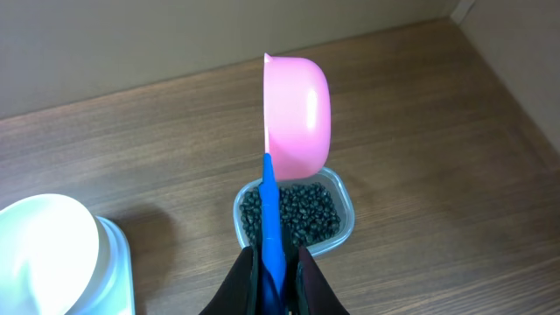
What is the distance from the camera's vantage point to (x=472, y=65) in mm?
586

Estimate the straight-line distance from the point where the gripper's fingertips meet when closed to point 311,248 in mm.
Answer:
290

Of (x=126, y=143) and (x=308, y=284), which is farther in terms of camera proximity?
(x=126, y=143)

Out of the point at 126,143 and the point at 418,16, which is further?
the point at 418,16

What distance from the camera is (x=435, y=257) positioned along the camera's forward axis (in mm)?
428

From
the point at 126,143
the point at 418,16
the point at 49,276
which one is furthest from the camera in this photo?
the point at 418,16

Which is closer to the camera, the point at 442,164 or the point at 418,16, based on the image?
the point at 442,164

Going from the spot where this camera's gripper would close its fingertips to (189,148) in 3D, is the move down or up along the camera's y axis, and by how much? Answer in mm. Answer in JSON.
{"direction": "up", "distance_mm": 50}

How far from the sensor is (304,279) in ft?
0.228

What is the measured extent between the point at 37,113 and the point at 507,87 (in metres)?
0.936

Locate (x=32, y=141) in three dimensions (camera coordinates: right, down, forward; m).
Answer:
(-0.459, -0.029, 0.527)

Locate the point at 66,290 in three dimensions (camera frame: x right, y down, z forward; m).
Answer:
(-0.290, 0.185, 0.387)

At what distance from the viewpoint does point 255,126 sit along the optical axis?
1.742 ft

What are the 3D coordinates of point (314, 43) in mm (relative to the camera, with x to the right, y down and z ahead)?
(81, -245, 611)

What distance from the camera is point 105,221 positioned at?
1.420 feet

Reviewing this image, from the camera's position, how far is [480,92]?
556mm

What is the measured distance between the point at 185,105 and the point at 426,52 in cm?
51.6

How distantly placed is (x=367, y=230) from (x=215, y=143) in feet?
0.978

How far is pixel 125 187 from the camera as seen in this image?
19.08 inches

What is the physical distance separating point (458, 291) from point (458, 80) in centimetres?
39.8

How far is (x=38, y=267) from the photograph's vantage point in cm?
39.5

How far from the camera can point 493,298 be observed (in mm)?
403

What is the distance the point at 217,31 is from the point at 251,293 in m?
0.531

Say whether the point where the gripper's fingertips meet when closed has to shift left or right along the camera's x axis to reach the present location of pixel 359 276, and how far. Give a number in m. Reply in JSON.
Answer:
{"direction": "right", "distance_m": 0.122}

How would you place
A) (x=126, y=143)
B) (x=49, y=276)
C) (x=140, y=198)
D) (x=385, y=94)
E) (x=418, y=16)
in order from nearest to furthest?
(x=49, y=276) < (x=140, y=198) < (x=126, y=143) < (x=385, y=94) < (x=418, y=16)

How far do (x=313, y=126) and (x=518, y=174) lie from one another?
1.743ft

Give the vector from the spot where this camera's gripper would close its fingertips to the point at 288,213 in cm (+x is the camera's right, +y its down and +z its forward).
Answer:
(1.6, 4.7, 31.5)
